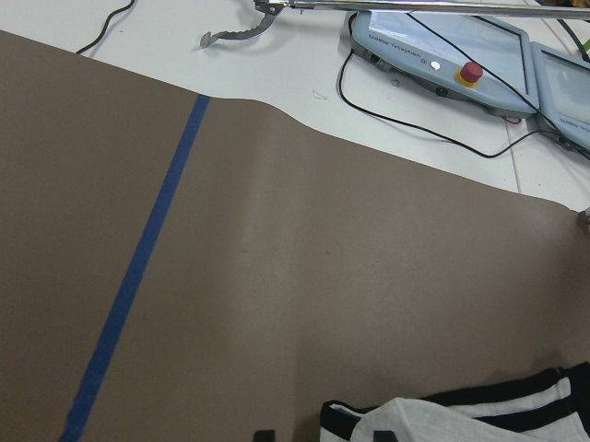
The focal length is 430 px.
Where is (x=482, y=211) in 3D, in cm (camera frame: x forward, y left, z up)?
(37.6, -16.4, 1.1)

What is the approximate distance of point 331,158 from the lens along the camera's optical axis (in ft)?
1.172

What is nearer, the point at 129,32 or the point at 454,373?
the point at 454,373

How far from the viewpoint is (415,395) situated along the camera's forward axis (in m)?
0.273

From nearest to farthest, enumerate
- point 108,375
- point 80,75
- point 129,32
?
point 108,375 < point 80,75 < point 129,32

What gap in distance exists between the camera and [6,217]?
0.257 metres

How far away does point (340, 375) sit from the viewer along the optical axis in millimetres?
266

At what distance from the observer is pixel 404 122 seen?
22.66 inches

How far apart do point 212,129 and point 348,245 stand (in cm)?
13.9

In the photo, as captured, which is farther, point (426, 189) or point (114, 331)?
point (426, 189)

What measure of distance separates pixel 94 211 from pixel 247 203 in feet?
0.331

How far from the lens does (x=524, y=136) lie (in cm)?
62.0

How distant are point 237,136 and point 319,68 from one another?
29.3cm

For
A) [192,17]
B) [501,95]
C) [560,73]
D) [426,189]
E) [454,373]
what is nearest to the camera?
[454,373]

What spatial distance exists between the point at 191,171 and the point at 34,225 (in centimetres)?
10.5

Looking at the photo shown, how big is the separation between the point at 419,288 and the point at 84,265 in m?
0.227

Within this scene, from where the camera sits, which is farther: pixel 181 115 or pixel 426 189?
pixel 426 189

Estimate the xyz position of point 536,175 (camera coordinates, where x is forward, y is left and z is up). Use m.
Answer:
(0.598, -0.336, 0.067)

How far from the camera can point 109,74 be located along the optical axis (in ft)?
1.104

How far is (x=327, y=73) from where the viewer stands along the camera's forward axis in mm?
585

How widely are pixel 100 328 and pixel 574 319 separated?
0.350m

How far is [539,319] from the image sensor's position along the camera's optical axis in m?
0.333

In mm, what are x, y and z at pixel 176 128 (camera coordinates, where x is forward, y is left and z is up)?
(328, 91, 73)
